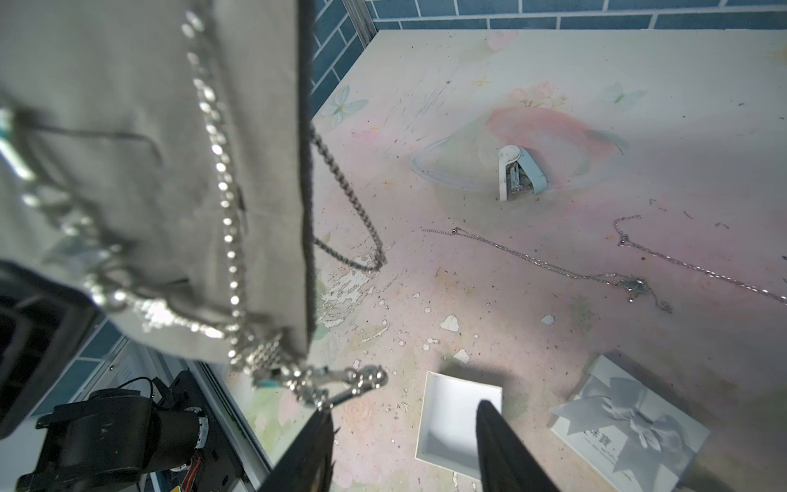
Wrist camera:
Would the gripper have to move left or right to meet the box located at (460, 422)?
right
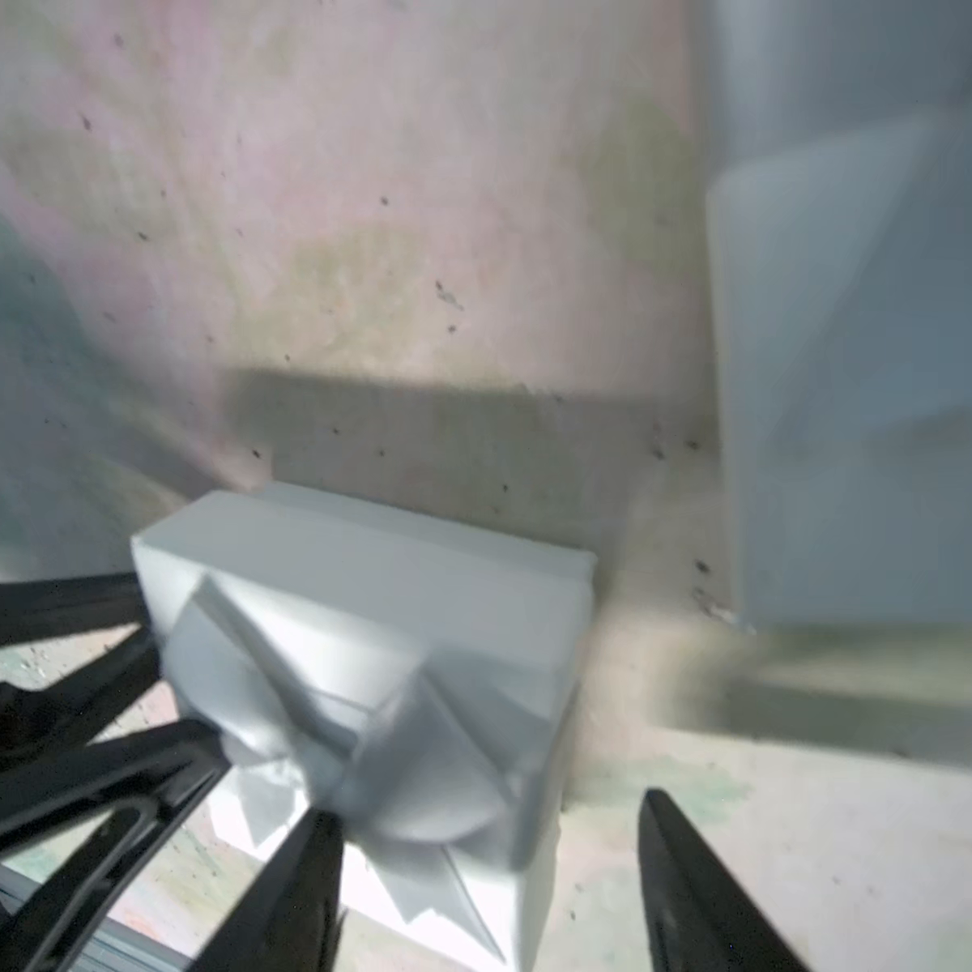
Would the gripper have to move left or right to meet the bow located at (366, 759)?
left
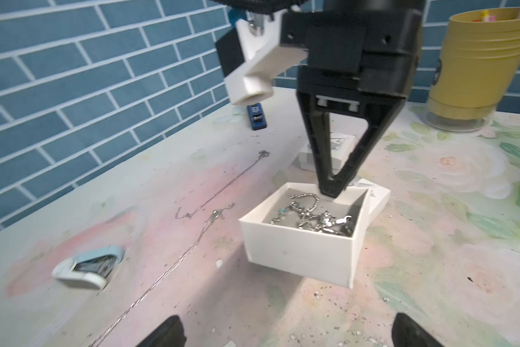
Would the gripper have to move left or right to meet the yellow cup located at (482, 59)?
right
